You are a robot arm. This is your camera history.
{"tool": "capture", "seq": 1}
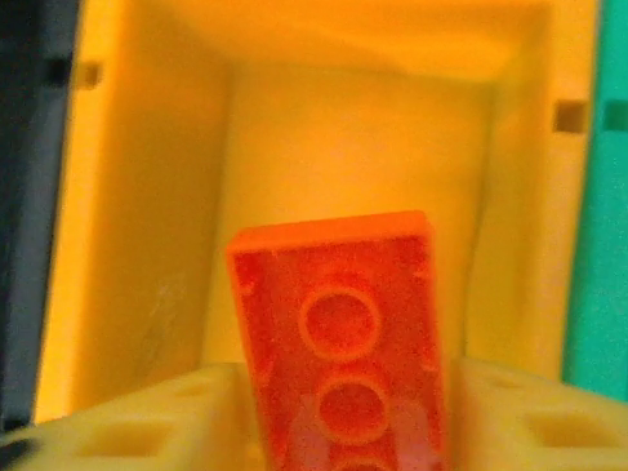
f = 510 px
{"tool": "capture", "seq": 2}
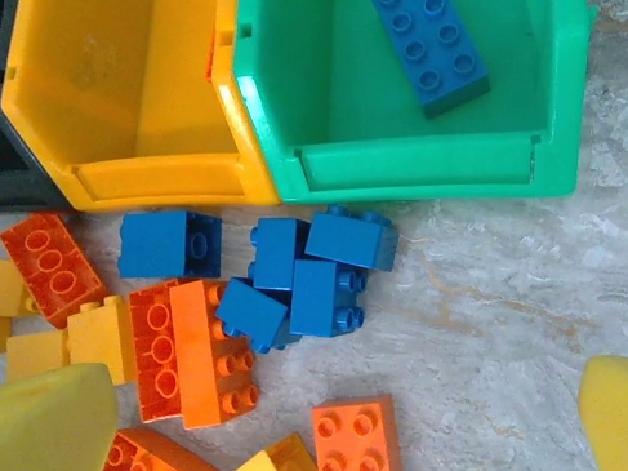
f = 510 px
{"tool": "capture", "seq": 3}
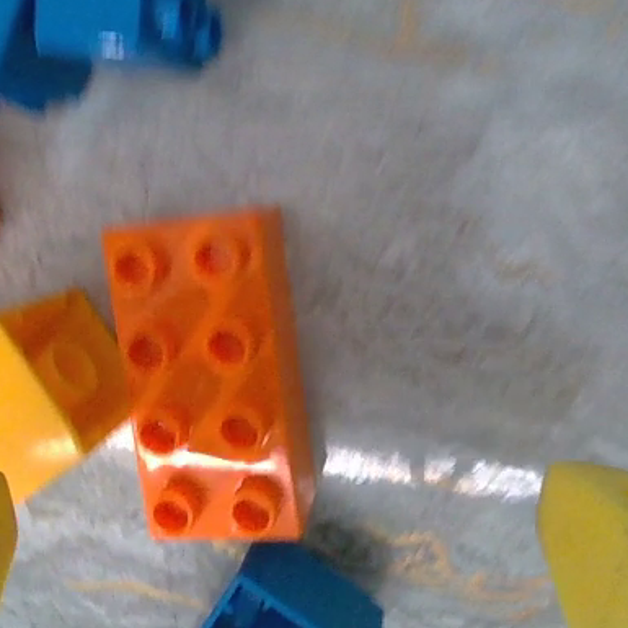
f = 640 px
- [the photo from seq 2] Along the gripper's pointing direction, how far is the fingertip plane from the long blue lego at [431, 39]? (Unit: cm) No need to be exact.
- 16 cm
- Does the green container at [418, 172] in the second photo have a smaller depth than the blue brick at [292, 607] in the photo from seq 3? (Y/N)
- N
